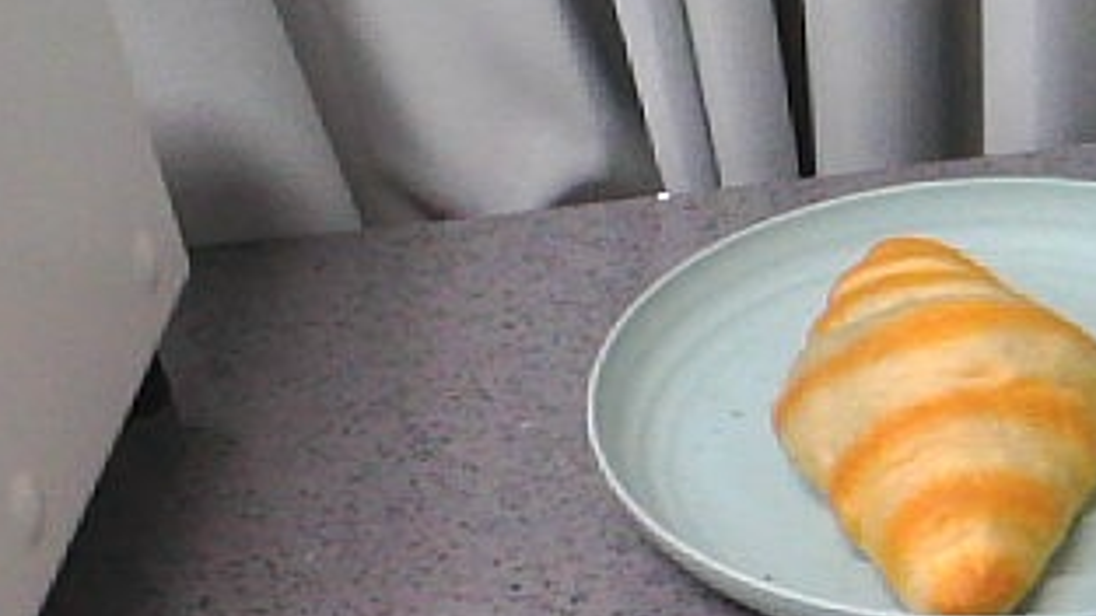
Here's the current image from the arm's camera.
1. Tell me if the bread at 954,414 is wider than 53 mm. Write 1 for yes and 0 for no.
1
